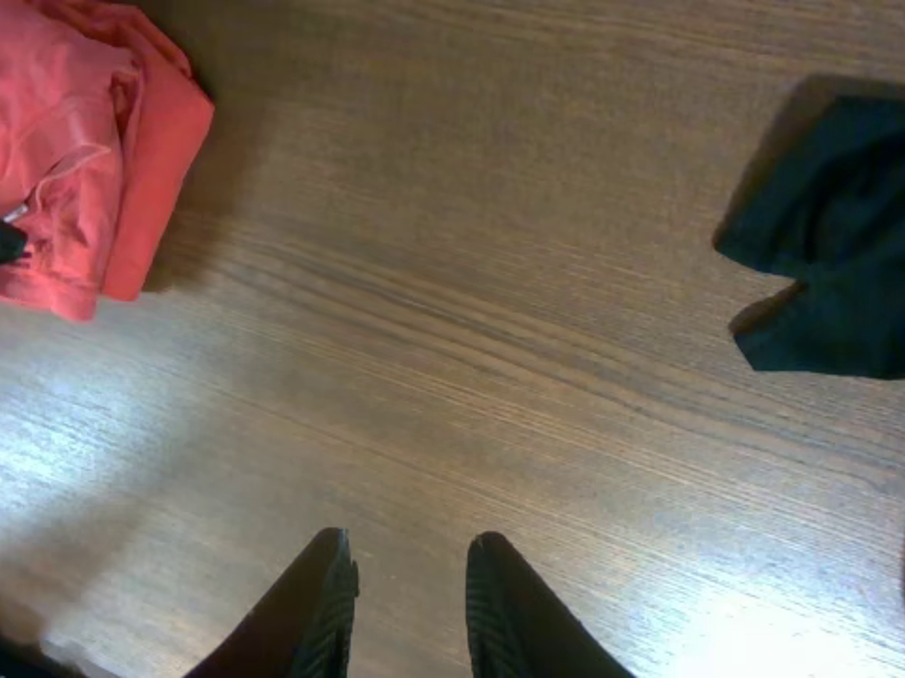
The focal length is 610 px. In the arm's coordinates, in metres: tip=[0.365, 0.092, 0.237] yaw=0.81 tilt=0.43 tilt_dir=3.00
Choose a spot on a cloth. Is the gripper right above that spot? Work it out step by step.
Cloth: at (875, 217)
Where the gripper would land: (527, 365)
Error right in the image ≈ 0.150 m
Error up in the image ≈ 0.073 m
Image right, in the arm's axes = (cos(yaw), sin(yaw)) = (cos(0.81), sin(0.81)) = (0.689, 0.724)
Image up, in the arm's axes = (-sin(yaw), cos(yaw)) = (-0.724, 0.689)
Move = error right * image right + error up * image up = 0.150 * (0.689, 0.724) + 0.073 * (-0.724, 0.689) = (0.050, 0.159) m
New position = tip + move = (0.365, 0.092) + (0.050, 0.159) = (0.415, 0.251) m
Length of the move = sqrt(0.050^2 + 0.159^2) = 0.167 m
Lined up (within 0.02 m)? 0.167 >= 0.02, so no
